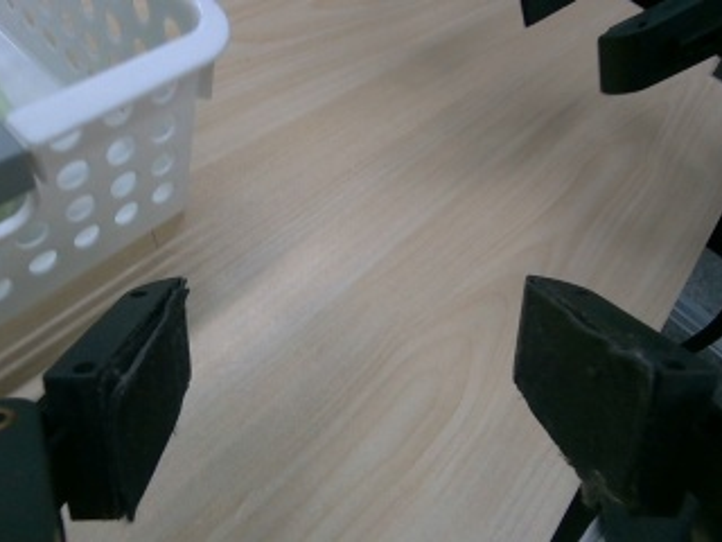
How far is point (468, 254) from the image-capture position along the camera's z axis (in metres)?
0.225

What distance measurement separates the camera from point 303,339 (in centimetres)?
17.8

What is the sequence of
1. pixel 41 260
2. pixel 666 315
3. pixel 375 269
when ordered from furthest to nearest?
1. pixel 666 315
2. pixel 375 269
3. pixel 41 260

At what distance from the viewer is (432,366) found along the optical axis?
0.189 m

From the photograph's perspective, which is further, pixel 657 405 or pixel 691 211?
pixel 691 211

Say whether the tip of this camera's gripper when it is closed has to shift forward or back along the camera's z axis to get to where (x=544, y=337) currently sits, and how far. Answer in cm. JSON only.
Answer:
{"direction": "back", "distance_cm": 2.4}

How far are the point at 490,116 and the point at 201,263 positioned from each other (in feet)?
0.627

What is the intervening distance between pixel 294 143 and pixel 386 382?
0.119 m

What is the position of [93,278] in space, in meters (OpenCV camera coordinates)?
(-0.094, 0.003, 0.164)

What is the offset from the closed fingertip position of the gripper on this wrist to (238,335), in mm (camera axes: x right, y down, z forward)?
(-43, 15, 57)

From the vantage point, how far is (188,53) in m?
0.117

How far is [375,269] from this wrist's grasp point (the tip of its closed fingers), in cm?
9.1

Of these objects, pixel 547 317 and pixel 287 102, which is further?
pixel 287 102

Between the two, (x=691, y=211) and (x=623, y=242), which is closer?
(x=623, y=242)

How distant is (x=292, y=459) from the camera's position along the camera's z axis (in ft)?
0.508

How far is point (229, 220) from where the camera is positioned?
0.195m

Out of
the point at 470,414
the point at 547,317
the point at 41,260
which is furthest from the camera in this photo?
the point at 470,414

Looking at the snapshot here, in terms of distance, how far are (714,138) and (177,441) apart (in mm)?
380

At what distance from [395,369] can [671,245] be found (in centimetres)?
18.1

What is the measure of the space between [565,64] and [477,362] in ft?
0.817

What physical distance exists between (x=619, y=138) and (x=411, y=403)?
232 mm

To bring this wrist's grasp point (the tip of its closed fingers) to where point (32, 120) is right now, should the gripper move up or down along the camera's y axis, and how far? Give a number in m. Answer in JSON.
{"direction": "up", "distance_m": 0.038}

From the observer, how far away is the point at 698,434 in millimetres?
68

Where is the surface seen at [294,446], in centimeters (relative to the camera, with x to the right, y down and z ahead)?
(-2.2, 5.7, 15.7)

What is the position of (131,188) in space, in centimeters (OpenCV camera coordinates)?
(-7.2, -2.6, 14.8)

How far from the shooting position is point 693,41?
0.549 feet

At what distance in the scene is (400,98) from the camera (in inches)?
10.68
